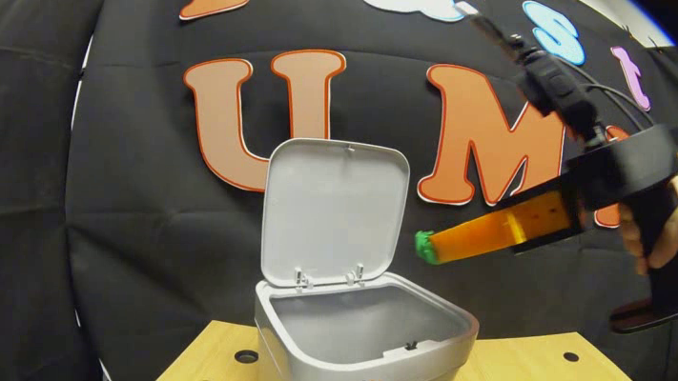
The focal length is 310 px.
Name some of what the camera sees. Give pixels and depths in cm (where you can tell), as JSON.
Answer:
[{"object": "grey desktop bin", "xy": [336, 370], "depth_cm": 20.0}, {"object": "wooden table", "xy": [534, 379]}]

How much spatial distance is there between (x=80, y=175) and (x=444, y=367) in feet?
2.537

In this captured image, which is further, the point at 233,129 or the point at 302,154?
the point at 233,129

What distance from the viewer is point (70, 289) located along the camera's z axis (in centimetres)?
49.1

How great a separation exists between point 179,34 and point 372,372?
0.767 meters

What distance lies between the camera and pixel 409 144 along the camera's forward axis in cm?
57.8

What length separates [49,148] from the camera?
17.07 inches

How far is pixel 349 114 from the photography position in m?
0.566

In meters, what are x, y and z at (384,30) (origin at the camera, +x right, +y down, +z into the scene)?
(0.110, -0.385, 0.556)

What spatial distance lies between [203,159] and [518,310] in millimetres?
898

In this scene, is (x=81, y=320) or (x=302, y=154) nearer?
(x=302, y=154)

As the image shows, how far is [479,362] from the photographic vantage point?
0.594 meters

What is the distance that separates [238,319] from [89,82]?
2.614ft

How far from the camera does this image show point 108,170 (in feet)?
1.757

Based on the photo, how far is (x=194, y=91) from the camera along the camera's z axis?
562 mm

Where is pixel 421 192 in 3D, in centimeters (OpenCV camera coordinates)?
(16.3, 0.1, 59.4)

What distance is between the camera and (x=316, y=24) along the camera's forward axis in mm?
552

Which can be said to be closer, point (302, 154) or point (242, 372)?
point (302, 154)
